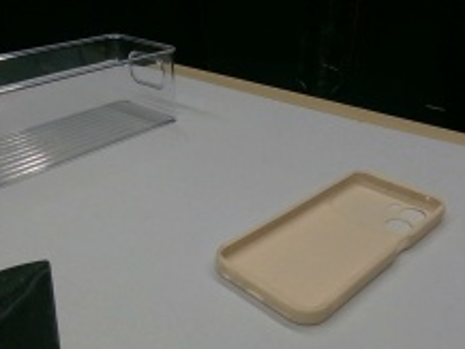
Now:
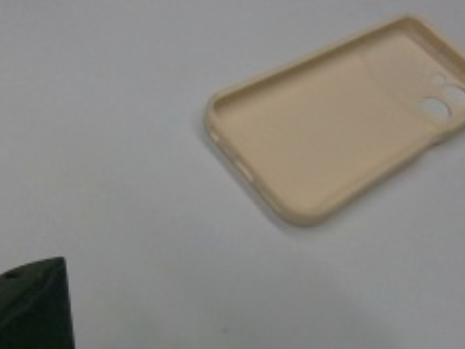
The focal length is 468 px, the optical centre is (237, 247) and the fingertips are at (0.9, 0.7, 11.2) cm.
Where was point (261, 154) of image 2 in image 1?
[267, 279]
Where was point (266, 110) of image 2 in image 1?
[264, 250]
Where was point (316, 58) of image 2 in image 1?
[294, 210]
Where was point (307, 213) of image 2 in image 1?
[313, 310]
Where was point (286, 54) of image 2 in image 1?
[271, 213]
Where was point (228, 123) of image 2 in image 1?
[235, 263]
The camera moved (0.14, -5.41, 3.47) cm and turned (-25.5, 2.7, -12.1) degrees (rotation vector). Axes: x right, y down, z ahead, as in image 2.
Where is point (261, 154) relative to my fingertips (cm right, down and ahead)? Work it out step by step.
Match in image 1: (267, 279)
Lens distortion: small
With the camera's turn undone = (267, 279) rotated by (25.5, -2.7, 12.1) degrees = (261, 67)
Shift in y = 67 - 154 = -87 px
Pixels from centre = 67 - 247 = -180 px
Depth = (focal length · move down - pixels from centre · move ahead) / shift = (468 · (-5.41) - (-180) · 3.47) / (-87) = (-2531.88 - (-624.6)) / (-87) = -1907.28 / (-87) = 21.9 cm
Right of the camera = (x - centre x) · depth / focal length = (261 - 237) · 21.9 / 468 = 1.1 cm
Down from the camera = (y - centre y) · depth / focal length = (154 - 247) · 21.9 / 468 = -4.4 cm
From the fingertips = (right, down, depth) - fingertips = (1.1, -4.4, 21.9) - (0.9, 0.7, 11.2) = (0.2, -5.1, 10.7) cm
Would closing now pinch that exact spot? no
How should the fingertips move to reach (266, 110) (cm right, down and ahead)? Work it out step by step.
Match in image 1: (264, 250)
Lens distortion: small
With the camera's turn undone = (264, 250) rotated by (25.5, -2.7, 12.1) degrees = (266, 33)
Shift in y = 33 - 110 = -77 px
Pixels from centre = 33 - 247 = -214 px
Depth = (focal length · move down - pixels from centre · move ahead) / shift = (468 · (-5.41) - (-214) · 3.47) / (-77) = (-2531.88 - (-742.58)) / (-77) = -1789.3 / (-77) = 23.2 cm
Right of the camera = (x - centre x) · depth / focal length = (266 - 237) · 23.2 / 468 = 1.4 cm
Down from the camera = (y - centre y) · depth / focal length = (110 - 247) · 23.2 / 468 = -6.8 cm
From the fingertips = (right, down, depth) - fingertips = (1.4, -6.8, 23.2) - (0.9, 0.7, 11.2) = (0.5, -7.5, 12.0) cm
Would closing now pinch that exact spot? no
